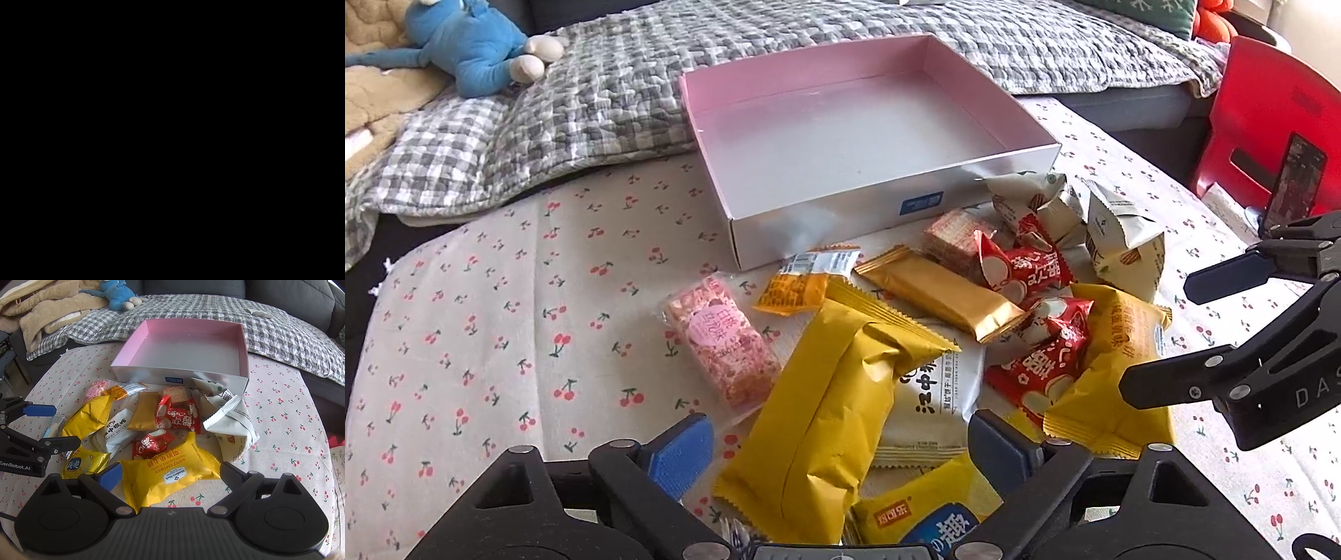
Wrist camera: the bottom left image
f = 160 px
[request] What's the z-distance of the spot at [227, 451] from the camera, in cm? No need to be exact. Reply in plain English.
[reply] The depth of the spot at [227, 451] is 19 centimeters.
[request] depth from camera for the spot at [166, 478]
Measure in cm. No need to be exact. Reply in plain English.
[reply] The distance between the lens and the spot at [166, 478] is 16 centimeters.
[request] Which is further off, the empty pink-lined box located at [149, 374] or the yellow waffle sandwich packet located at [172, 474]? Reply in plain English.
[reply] Of the empty pink-lined box located at [149, 374] and the yellow waffle sandwich packet located at [172, 474], the one farther from the camera is the empty pink-lined box.
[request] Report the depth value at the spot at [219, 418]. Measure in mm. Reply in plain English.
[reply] The depth of the spot at [219, 418] is 179 millimeters.
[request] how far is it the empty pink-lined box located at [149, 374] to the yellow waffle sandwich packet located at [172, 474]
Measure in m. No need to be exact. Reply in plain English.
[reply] The actual distance between the empty pink-lined box located at [149, 374] and the yellow waffle sandwich packet located at [172, 474] is close to 0.19 meters.
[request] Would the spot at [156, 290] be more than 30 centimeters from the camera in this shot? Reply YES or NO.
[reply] YES
